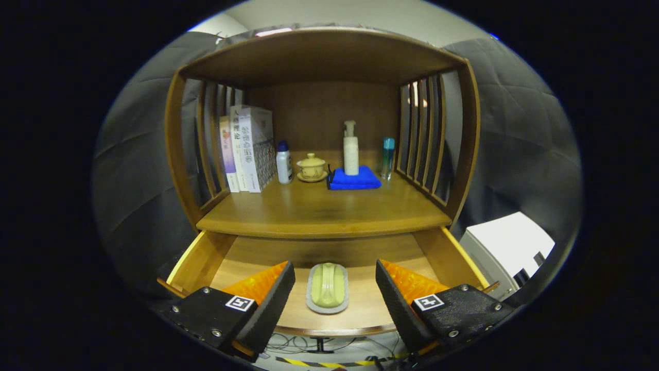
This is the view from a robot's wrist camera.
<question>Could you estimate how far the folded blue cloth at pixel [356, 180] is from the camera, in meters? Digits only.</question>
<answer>0.440</answer>
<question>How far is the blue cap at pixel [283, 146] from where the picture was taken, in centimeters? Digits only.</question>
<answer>42.4</answer>
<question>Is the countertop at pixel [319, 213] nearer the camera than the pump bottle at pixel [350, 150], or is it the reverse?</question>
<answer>countertop</answer>
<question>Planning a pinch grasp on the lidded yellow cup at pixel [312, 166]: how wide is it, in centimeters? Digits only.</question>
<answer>7.9</answer>
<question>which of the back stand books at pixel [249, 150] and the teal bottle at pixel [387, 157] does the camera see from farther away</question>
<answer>teal bottle</answer>
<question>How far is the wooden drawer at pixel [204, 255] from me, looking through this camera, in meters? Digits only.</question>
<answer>0.246</answer>
